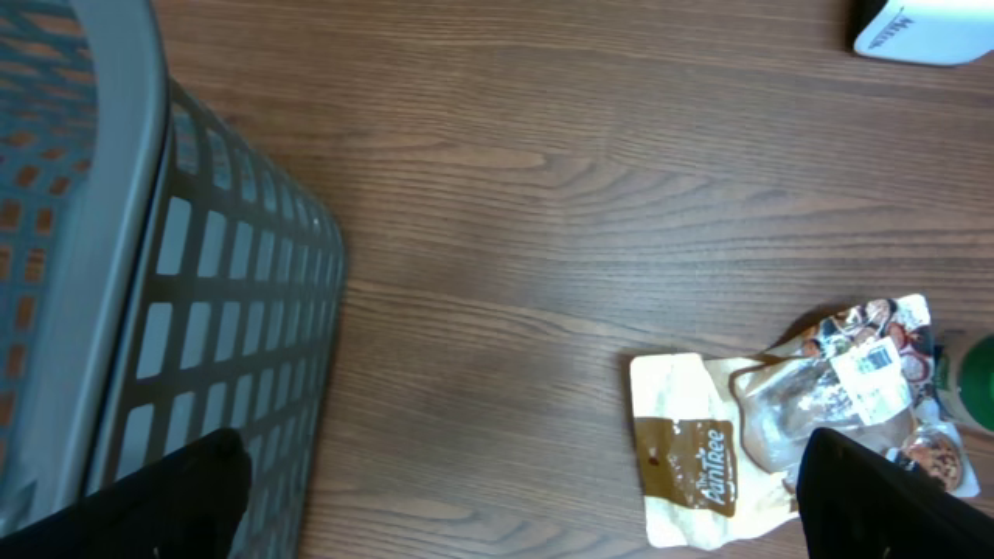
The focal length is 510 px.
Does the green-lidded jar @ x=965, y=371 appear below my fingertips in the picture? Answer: no
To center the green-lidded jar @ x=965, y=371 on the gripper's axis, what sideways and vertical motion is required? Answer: right: 28.8 centimeters and down: 11.3 centimeters
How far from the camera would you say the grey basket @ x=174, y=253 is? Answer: 17.0 centimeters
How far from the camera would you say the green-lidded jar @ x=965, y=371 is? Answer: 30.8 centimeters
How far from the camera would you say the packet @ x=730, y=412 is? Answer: 33.9 centimeters
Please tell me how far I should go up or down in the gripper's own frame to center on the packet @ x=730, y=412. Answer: down: 15.6 centimeters
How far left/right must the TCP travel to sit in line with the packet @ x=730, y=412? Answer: right: 15.7 centimeters
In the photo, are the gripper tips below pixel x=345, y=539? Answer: no
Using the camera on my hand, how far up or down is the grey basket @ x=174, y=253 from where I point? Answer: up: 0.6 centimeters
